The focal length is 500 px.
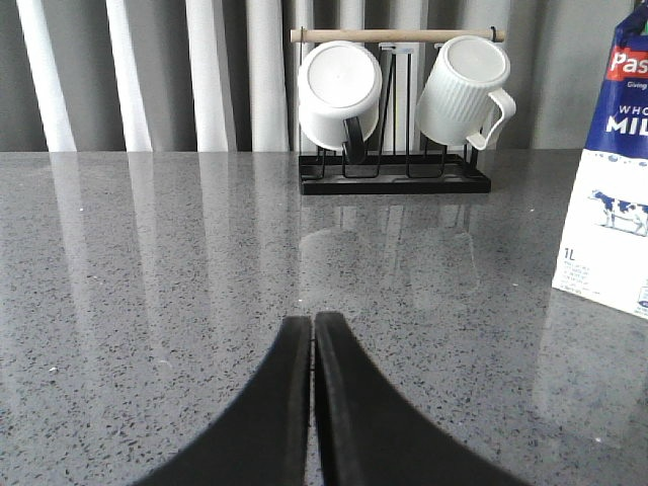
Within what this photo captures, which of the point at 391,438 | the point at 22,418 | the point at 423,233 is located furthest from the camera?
the point at 423,233

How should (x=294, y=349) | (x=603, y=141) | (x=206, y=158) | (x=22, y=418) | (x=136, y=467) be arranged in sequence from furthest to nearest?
1. (x=206, y=158)
2. (x=603, y=141)
3. (x=22, y=418)
4. (x=136, y=467)
5. (x=294, y=349)

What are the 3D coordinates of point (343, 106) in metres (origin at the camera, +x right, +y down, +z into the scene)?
(0.019, -0.113, 0.493)

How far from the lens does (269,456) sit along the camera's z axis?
0.207 feet

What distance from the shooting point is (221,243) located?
17.68 inches

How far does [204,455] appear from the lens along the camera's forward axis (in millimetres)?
63

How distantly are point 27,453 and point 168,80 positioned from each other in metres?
0.592

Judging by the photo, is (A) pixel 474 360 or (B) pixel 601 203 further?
(B) pixel 601 203

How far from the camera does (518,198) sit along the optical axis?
562 millimetres

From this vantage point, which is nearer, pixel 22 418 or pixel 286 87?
pixel 22 418

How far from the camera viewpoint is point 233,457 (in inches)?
2.48

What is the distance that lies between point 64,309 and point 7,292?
0.192ft

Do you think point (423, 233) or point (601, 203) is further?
point (423, 233)

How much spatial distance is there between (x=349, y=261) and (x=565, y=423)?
8.03 inches

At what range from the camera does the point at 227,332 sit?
0.320 meters

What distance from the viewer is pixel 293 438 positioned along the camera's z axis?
0.223 feet

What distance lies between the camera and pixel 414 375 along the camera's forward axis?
0.283 metres

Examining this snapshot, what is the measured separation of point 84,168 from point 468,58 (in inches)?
19.62

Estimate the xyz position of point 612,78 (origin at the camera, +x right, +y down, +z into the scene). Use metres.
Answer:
(0.176, -0.087, 0.307)

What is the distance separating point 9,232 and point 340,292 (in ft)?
1.071

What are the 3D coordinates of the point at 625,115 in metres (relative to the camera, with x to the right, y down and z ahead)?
(0.186, -0.065, 0.309)

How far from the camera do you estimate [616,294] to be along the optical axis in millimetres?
345

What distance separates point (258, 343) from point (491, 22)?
23.92 inches
